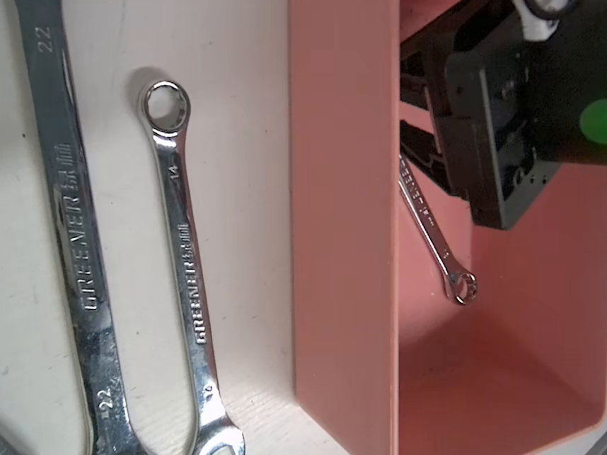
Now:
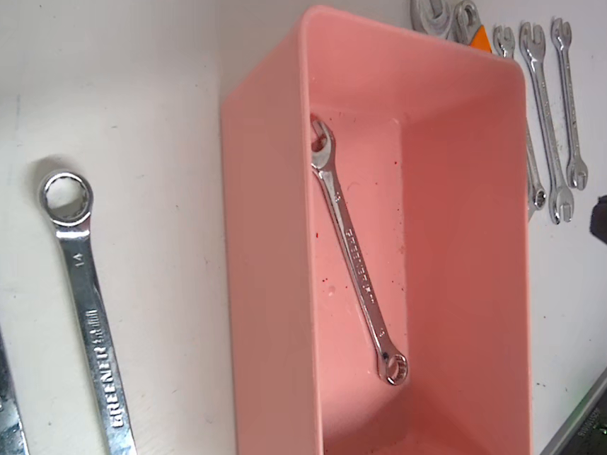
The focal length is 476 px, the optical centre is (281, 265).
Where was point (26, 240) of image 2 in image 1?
[125, 147]
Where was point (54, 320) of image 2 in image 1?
[147, 230]
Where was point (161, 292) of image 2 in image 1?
[247, 216]
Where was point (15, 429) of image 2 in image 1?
[109, 331]
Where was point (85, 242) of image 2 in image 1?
[179, 155]
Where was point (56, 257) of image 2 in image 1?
[152, 167]
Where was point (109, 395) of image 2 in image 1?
[195, 311]
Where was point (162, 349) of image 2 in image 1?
[244, 273]
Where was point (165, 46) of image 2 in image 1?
out of view
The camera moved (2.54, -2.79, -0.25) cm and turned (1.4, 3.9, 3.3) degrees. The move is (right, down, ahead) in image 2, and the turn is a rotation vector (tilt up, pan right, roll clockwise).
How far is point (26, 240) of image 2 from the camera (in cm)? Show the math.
Same point in image 1: (125, 147)
Lens distortion: small, but non-square pixels can throw off triangulation
Depth ≈ 20.1 cm
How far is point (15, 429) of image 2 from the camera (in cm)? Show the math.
Same point in image 1: (109, 331)
Lens distortion: small, but non-square pixels can throw off triangulation
Depth ≈ 19.6 cm
